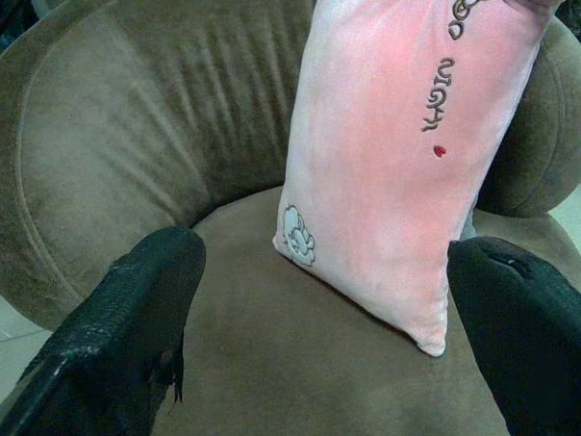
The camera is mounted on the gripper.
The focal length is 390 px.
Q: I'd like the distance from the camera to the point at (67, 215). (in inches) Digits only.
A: 18.3
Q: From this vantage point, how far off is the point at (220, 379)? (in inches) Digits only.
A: 18.7
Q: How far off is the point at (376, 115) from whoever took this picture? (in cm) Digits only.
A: 37.5
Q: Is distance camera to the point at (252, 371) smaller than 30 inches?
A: Yes
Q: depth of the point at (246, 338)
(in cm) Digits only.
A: 50.3
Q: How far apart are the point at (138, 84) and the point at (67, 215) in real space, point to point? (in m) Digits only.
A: 0.215
